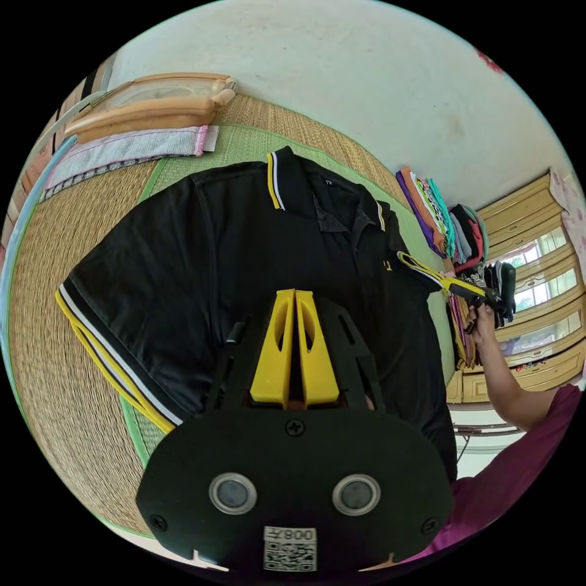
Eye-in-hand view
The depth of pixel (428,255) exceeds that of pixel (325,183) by 36.7 centimetres.
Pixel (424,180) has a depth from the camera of 73.8 centimetres.
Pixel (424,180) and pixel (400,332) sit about 106.6 centimetres from each other.
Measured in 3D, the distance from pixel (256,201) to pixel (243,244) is 8.9 centimetres.
